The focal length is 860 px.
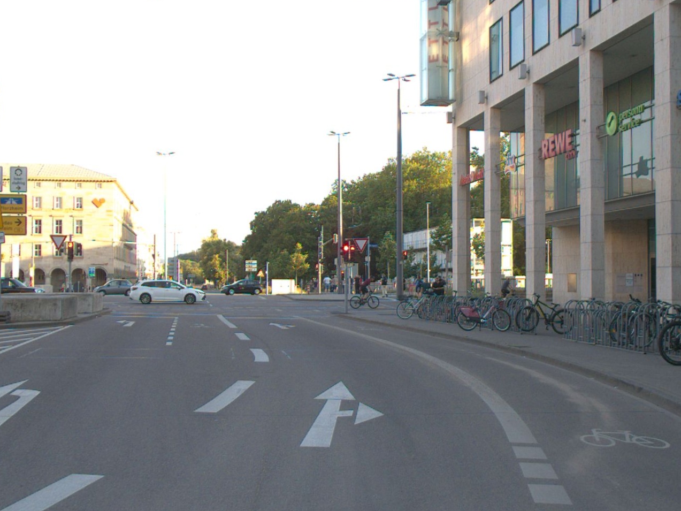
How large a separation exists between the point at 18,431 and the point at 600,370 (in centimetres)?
880

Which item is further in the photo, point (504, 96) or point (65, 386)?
point (504, 96)

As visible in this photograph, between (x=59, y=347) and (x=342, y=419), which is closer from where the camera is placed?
(x=342, y=419)

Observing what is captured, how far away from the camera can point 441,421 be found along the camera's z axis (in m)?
8.71

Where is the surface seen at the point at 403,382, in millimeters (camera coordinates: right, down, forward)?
(871, 1683, 11973)

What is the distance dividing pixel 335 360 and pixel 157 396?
5433 mm

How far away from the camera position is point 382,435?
307 inches

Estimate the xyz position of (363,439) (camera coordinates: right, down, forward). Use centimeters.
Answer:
(21, 155, 761)

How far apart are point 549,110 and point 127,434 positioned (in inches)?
1424

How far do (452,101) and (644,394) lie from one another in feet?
113

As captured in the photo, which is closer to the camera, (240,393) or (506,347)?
(240,393)

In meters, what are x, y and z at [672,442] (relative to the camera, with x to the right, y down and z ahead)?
(2.97, 1.60, 7.70)

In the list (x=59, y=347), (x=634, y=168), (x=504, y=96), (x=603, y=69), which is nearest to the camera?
(x=59, y=347)

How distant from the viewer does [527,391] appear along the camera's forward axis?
442 inches

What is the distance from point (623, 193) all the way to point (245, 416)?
28625mm

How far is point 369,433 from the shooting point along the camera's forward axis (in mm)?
7920

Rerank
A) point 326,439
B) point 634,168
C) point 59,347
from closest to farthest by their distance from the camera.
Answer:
1. point 326,439
2. point 59,347
3. point 634,168

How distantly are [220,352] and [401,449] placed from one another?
32.6 feet

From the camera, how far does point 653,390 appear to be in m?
10.9

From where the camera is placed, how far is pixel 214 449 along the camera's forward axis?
713cm

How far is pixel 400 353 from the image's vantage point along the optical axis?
17328 mm

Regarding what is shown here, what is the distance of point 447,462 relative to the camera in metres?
6.82

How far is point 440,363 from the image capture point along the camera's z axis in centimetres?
1527
